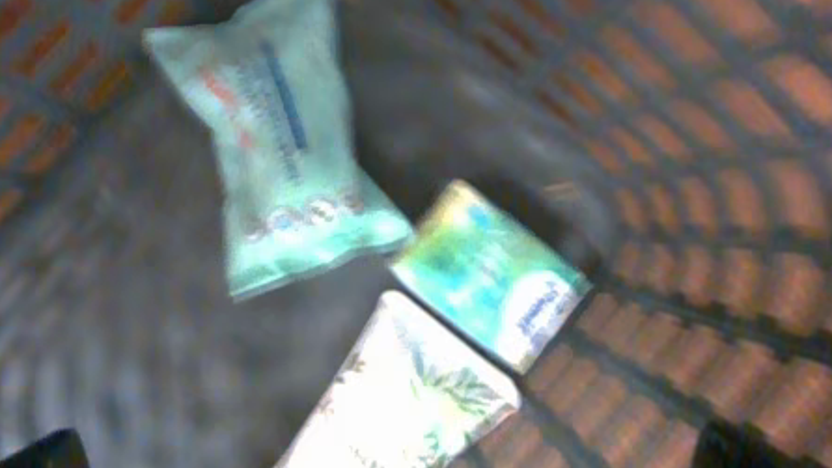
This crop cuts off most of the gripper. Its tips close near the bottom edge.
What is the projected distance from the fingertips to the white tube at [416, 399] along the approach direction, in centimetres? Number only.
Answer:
14.2
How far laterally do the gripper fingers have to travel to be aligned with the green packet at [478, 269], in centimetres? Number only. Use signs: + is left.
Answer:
-3.6
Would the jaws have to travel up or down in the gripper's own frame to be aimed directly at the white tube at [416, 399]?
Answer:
down
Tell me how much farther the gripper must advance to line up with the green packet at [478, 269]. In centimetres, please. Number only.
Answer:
16.5
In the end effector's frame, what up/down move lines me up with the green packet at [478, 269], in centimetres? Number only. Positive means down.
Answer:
5.5
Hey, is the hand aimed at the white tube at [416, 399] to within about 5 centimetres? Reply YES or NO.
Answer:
NO
